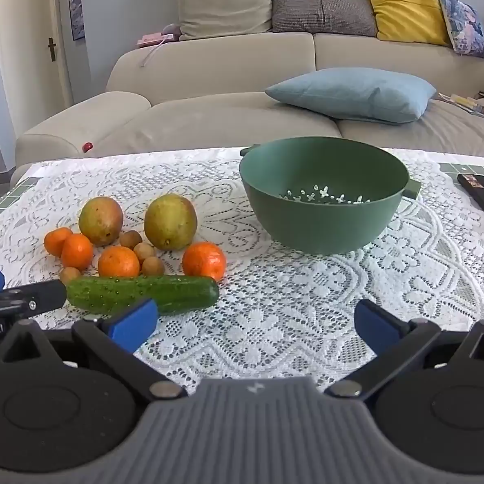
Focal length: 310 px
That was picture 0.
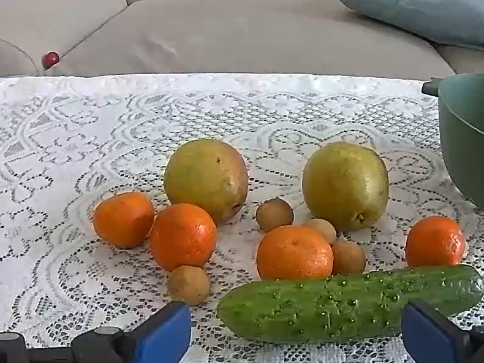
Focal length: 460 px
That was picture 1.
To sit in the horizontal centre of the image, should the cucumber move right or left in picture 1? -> left
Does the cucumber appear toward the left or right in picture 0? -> left
